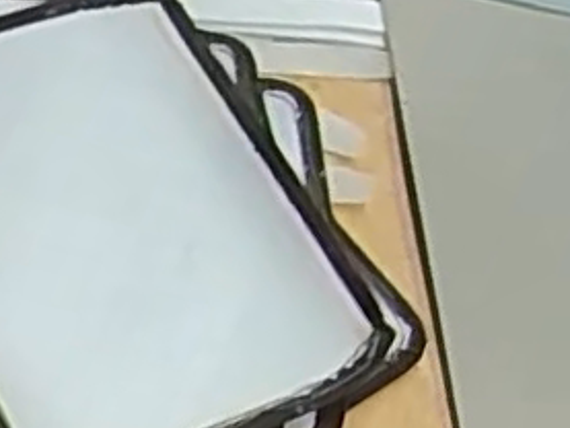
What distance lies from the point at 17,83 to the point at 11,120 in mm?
21

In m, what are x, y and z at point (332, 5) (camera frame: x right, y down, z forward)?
(0.022, -0.098, 0.601)

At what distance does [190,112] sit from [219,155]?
0.090 ft

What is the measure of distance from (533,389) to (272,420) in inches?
4.69

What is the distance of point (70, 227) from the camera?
0.489 meters

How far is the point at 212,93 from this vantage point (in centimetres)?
53.5

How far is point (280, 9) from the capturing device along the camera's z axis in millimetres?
598

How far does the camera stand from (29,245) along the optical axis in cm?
48.1

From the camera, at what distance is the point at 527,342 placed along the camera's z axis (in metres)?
0.517

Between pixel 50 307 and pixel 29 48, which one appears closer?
pixel 50 307

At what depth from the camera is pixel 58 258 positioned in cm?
48.2

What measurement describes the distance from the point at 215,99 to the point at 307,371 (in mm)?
134

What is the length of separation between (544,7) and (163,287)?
0.831 ft

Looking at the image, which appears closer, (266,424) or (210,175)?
(266,424)

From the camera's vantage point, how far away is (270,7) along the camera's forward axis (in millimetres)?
597

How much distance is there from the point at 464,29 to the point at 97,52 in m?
0.174

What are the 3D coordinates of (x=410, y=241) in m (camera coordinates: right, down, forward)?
(0.053, 0.012, 0.542)

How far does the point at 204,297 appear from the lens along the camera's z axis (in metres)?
0.473

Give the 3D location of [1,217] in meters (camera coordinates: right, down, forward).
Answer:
(-0.110, 0.001, 0.488)

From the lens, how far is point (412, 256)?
1.773 feet
